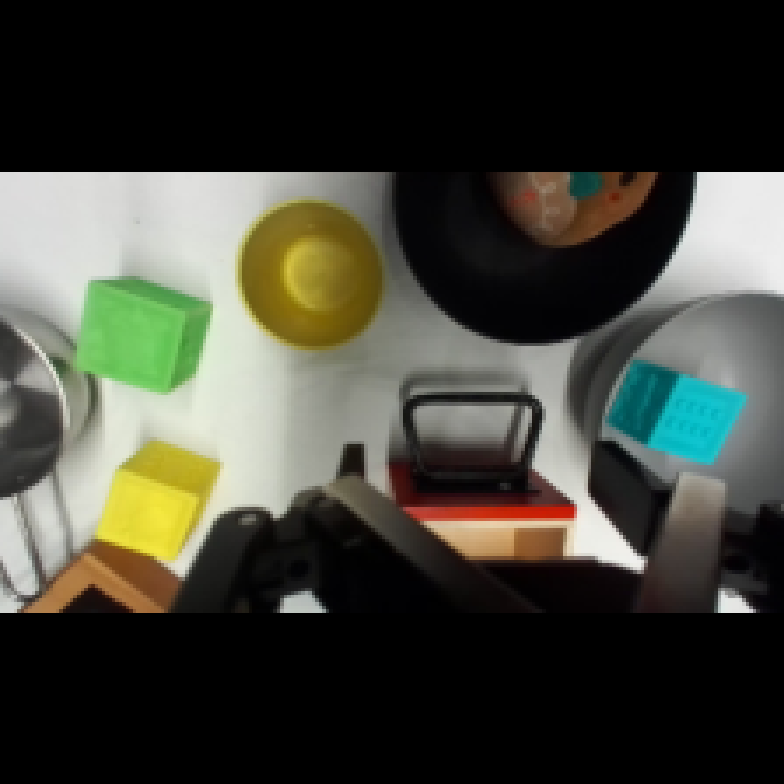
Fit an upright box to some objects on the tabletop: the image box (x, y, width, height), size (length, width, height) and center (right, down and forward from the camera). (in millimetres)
- green block: [77, 280, 137, 112], [63, 63, 52], [-161, -40, 288] mm
- yellow block: [94, 441, 126, 119], [64, 61, 52], [-168, 79, 317] mm
- yellow bowl: [238, 200, 147, 150], [83, 82, 69], [-49, -76, 279] mm

